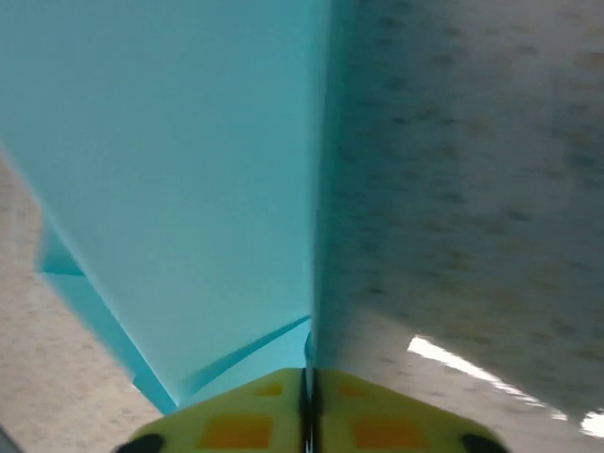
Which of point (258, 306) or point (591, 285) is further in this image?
point (258, 306)

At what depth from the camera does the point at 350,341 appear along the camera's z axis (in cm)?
11.8

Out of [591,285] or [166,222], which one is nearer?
[591,285]

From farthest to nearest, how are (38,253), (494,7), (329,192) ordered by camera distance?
(38,253) > (329,192) > (494,7)

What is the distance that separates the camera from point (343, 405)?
0.234 ft

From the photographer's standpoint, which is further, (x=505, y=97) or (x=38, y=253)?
(x=38, y=253)

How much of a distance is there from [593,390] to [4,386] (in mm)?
345

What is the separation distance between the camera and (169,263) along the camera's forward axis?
14.2cm

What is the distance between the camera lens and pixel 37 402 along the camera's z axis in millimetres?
264

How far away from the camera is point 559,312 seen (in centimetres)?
8.7

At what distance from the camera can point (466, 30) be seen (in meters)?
0.086

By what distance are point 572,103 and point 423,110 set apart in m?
0.028

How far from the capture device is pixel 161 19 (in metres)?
0.115

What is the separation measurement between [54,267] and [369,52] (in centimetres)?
19.0

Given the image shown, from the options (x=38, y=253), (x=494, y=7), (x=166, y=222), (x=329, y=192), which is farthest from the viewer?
(x=38, y=253)

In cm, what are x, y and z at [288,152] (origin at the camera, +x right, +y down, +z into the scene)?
(-0.3, -1.9, 11.2)

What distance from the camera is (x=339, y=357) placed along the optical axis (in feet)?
0.399

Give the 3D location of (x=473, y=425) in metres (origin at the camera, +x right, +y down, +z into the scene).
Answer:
(0.026, 0.030, 0.064)

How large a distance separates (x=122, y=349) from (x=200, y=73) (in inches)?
5.23

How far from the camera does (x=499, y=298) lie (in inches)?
3.66

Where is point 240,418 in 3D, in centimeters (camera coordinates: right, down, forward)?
(-1.0, 3.1, 6.8)

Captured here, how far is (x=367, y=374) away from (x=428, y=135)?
0.066 meters
